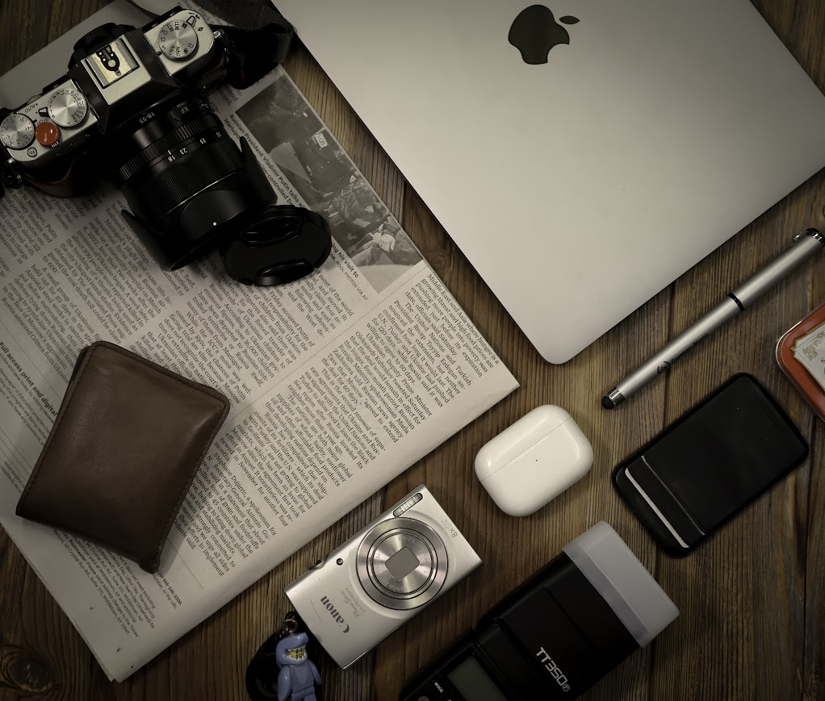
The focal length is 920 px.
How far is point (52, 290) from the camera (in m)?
0.523
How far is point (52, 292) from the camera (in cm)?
52.3
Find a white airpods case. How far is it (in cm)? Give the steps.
Pixel: (533, 460)
Opposite edges: (488, 492), (579, 428)
Size in the image = sqrt((579 - 488)^2 + (492 - 428)^2) = 111 px
Real size: about 6.1 cm
Depth = focal length * real size / size in the image = 920 * 6.1 / 111 = 50.6 cm
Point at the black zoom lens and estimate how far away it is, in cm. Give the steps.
Pixel: (183, 179)
Opposite edges: (161, 103), (201, 255)
Size in the image = sqrt((201 - 161)^2 + (255 - 103)^2) = 157 px
Real size: about 7.9 cm
Depth = focal length * real size / size in the image = 920 * 7.9 / 157 = 46.3 cm
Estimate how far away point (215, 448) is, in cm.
52.2
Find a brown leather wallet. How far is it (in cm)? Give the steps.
Pixel: (122, 452)
Opposite edges: (82, 537), (161, 369)
Size in the image = sqrt((161 - 82)^2 + (537 - 369)^2) = 186 px
Real size: about 10.1 cm
Depth = focal length * real size / size in the image = 920 * 10.1 / 186 = 50.0 cm
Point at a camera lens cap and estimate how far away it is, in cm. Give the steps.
Pixel: (278, 247)
Opposite edges: (224, 266), (328, 227)
Size in the image = sqrt((328 - 224)^2 + (266 - 227)^2) = 111 px
Real size: about 6.1 cm
Depth = focal length * real size / size in the image = 920 * 6.1 / 111 = 50.6 cm
